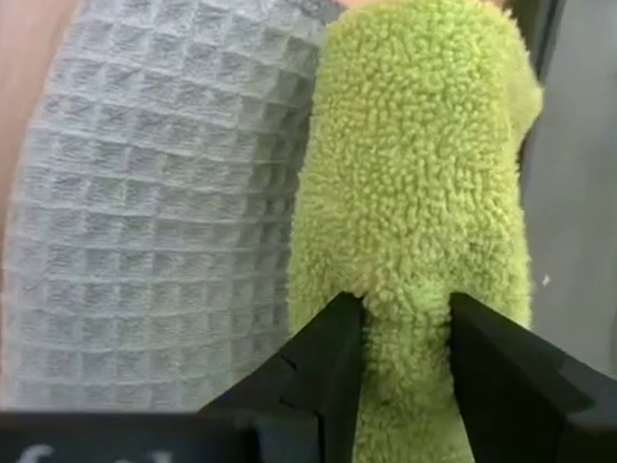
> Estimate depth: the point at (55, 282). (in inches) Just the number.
5.3
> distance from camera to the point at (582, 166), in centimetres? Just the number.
179.2
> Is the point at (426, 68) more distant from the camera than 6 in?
no
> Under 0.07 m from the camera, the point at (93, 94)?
no
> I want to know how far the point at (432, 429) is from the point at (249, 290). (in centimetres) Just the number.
8.5
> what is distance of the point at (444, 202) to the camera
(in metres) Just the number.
0.096
